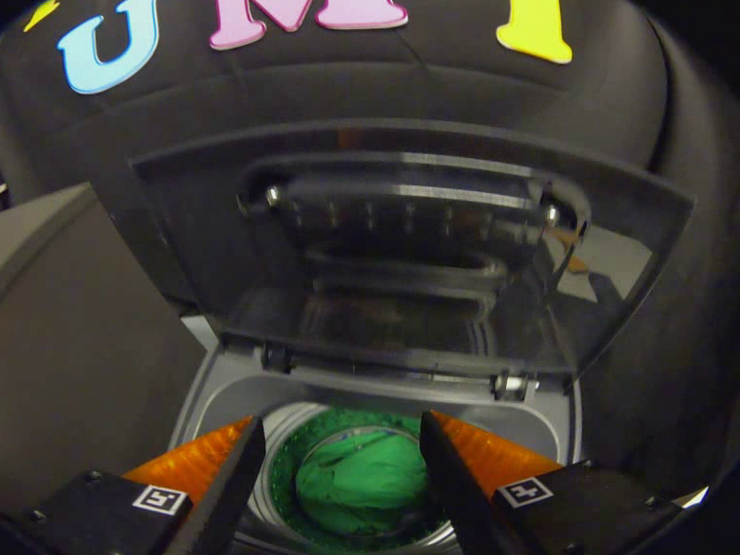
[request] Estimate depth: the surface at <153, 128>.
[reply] around 51.8cm
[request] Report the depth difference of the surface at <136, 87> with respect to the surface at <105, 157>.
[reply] around -12.7cm
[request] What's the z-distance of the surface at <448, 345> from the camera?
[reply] around 27.5cm
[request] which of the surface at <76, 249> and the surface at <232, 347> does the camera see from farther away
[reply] the surface at <232, 347>
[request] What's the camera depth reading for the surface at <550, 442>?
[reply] around 21.8cm
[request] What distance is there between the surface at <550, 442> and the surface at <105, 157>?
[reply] around 107.9cm
